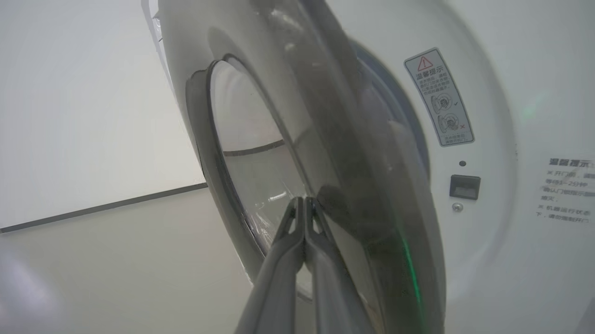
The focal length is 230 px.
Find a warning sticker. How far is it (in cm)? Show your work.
Pixel: (426, 66)
Edges: (420, 54), (461, 144)
Span in pixels = √((461 - 420)² + (144 - 54)²) = 99 px
True span ≈ 7.9 cm
Distance = focal length · true span / span in pixels = 230 · 7.9 / 99 = 18.4 cm
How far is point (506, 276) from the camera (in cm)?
18.0
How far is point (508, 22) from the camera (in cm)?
12.5
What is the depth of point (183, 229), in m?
1.147
